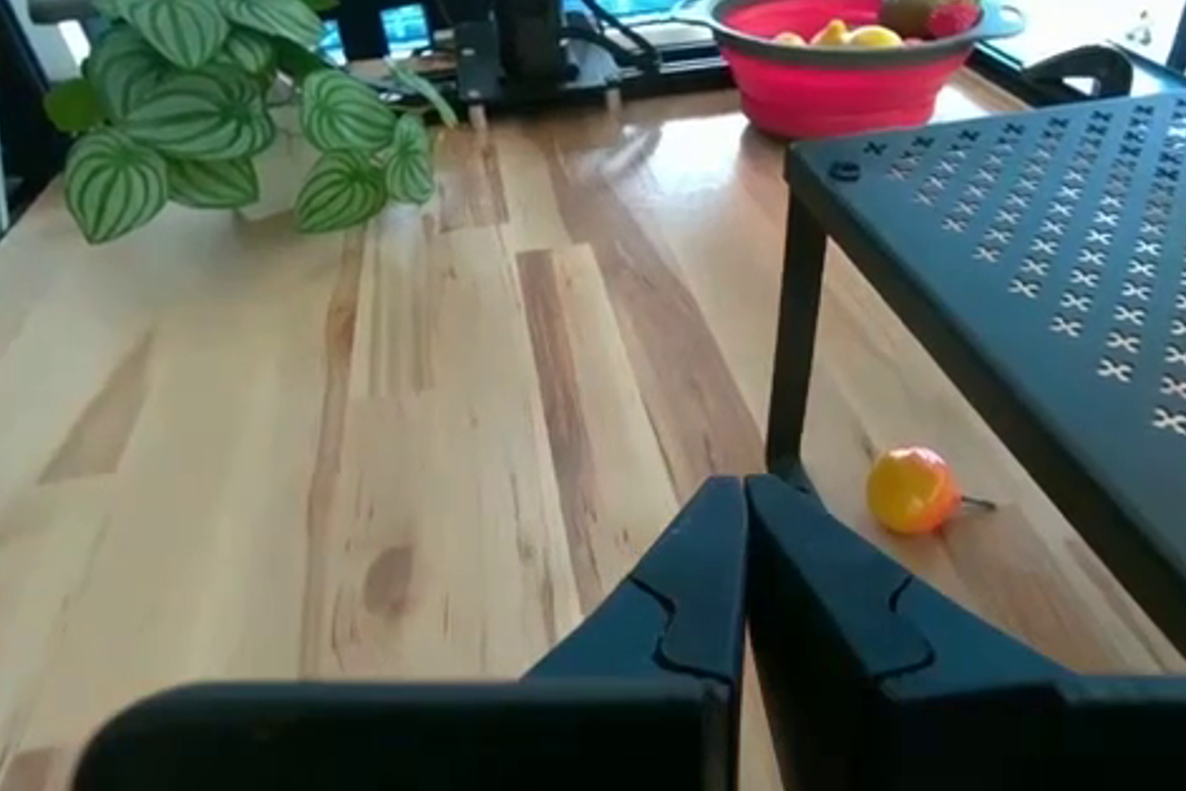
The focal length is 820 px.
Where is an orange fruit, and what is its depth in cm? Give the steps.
Location: (915, 497)
Edge pixels: (867, 491), (958, 491)
Span in the image = 958 - 867 = 91 px
Physical span ≈ 3.2 cm
Distance from the camera = focal length * physical span / span in the image = 820 * 3.2 / 91 = 28.8 cm
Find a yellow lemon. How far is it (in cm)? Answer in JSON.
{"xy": [869, 36], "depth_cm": 54.1}
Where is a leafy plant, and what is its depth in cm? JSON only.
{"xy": [202, 61], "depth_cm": 44.2}
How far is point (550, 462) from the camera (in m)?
0.342
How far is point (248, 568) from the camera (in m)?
0.303
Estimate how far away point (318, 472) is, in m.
0.341
